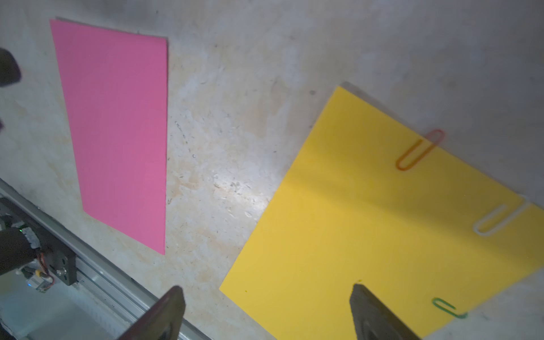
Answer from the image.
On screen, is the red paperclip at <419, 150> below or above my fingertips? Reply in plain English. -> The red paperclip at <419, 150> appears above the fingertips in the picture.
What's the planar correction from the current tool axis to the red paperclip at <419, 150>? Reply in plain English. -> The sideways and vertical offset from the gripper's axis to the red paperclip at <419, 150> is 89 millimetres to the right and 52 millimetres up.
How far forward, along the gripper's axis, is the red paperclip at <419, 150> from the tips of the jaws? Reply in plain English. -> The gripper's remaining advance to be level with the red paperclip at <419, 150> is 47 millimetres.
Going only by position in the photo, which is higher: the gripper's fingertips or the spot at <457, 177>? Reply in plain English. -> In the photo, the spot at <457, 177> appears higher than the gripper's fingertips.
